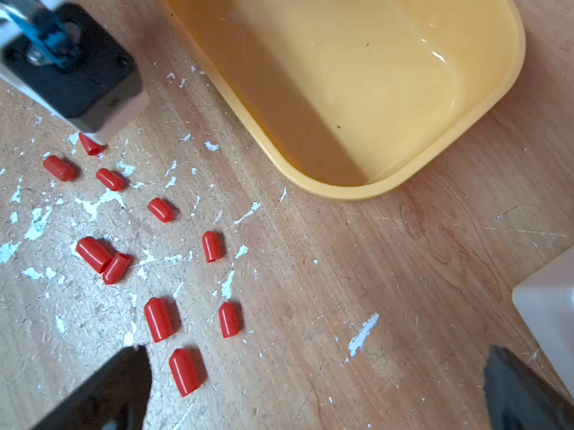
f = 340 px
> how much to move the arm left or right and up or down so it lines up with the storage box near (372, 87)
Reply in plain English.
3.5 centimetres to the right and 2.7 centimetres up should do it.
> After a 30 centimetres push forward along its pointing axis, is the end effector still shy of the storage box near (372, 87)? Answer yes or no.
no
> The white bin near (548, 299): nearer than 30 centimetres to the end effector's fingertips? Answer yes or no.
yes
